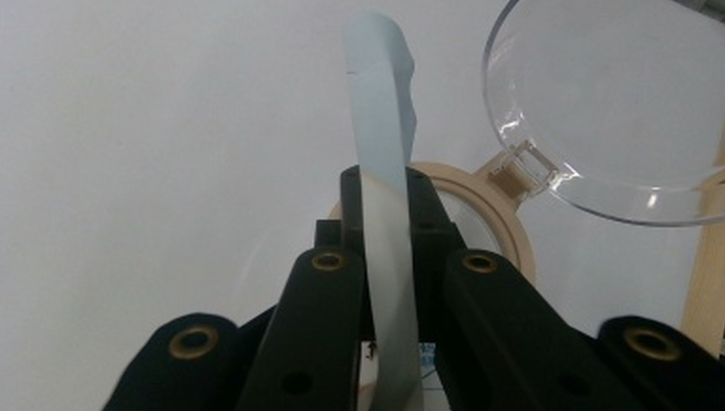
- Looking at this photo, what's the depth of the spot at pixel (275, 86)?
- I'd say 0.256 metres.
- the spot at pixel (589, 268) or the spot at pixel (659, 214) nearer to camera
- The spot at pixel (659, 214), by the look of it.
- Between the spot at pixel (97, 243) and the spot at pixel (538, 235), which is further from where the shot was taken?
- The spot at pixel (538, 235) sits farther back.
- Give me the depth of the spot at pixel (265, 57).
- I'd say 0.260 metres.
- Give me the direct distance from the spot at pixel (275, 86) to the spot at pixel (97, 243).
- Approximately 0.136 metres.
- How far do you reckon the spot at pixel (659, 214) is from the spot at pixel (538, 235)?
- About 0.139 metres, straight-line.
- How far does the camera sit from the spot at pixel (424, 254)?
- About 0.087 metres from the camera.
